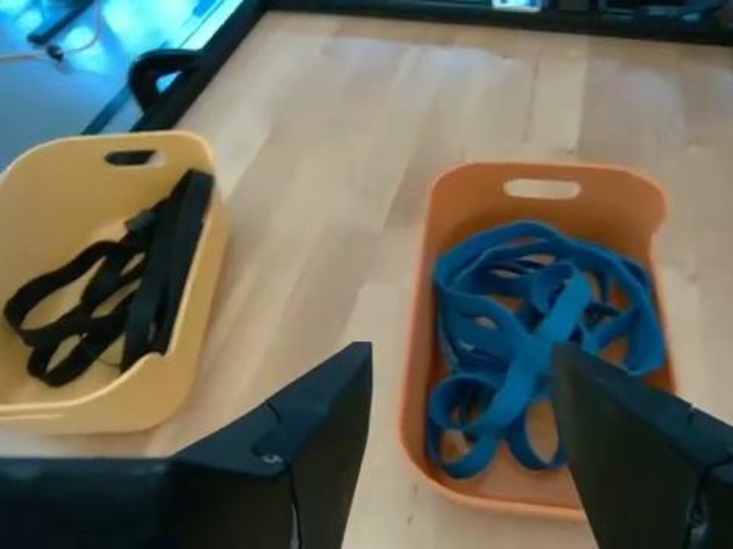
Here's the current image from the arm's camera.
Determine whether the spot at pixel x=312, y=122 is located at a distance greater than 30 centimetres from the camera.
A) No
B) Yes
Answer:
B) Yes
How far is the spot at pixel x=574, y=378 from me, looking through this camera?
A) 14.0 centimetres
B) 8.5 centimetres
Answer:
B) 8.5 centimetres
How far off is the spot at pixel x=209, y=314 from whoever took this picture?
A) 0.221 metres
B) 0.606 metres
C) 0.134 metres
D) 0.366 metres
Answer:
D) 0.366 metres
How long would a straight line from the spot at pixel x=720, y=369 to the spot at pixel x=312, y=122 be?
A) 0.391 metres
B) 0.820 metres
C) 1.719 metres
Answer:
A) 0.391 metres
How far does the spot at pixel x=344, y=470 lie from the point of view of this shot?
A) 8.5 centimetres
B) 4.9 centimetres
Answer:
A) 8.5 centimetres
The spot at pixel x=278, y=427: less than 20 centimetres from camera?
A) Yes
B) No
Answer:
A) Yes
